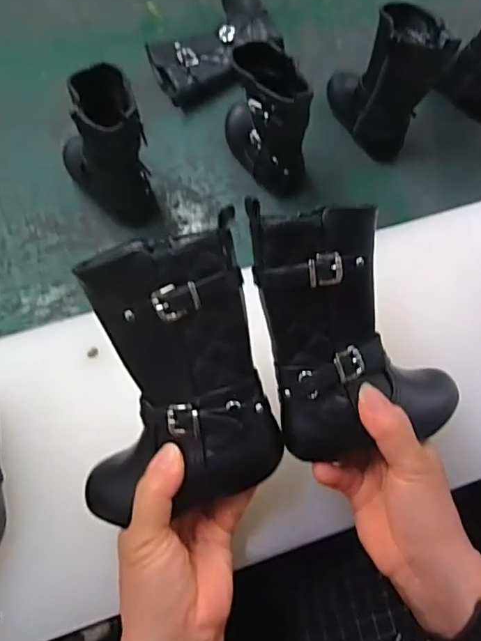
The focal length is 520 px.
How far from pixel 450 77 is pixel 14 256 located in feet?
1.839

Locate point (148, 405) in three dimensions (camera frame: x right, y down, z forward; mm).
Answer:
(-54, 50, 352)

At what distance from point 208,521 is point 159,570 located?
0.061 m

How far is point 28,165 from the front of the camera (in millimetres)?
652

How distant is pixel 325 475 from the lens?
0.355 meters

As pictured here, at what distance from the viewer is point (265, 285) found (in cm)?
32.5

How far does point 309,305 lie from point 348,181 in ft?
1.077

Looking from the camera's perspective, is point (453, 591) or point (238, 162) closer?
point (453, 591)

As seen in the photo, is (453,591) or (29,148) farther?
(29,148)

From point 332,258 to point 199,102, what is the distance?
1.383 feet

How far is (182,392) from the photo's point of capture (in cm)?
34.0

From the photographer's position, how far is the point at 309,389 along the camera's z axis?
13.31 inches

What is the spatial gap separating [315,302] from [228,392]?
3.07 inches

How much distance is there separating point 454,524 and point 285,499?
0.455 feet

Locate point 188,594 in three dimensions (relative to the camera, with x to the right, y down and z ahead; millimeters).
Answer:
(-25, 153, 330)

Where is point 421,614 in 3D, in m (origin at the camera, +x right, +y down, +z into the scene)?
(0.115, 0.177, 0.332)

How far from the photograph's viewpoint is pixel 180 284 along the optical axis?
307mm

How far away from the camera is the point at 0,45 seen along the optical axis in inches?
29.02

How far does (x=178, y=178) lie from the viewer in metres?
0.616

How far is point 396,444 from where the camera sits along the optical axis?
32.7cm
